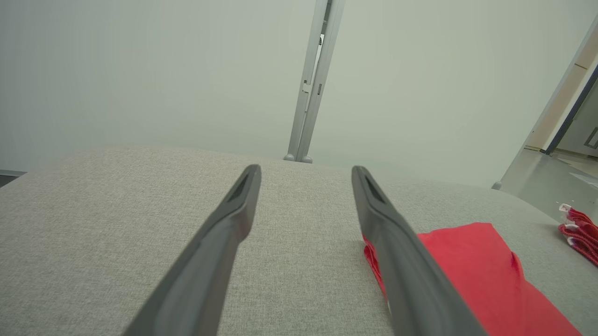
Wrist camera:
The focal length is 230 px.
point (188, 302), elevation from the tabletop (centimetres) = 15.3
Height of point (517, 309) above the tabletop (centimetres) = 2.2
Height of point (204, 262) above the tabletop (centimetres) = 15.6
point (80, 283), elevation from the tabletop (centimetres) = 0.0
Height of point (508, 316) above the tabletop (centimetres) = 2.2
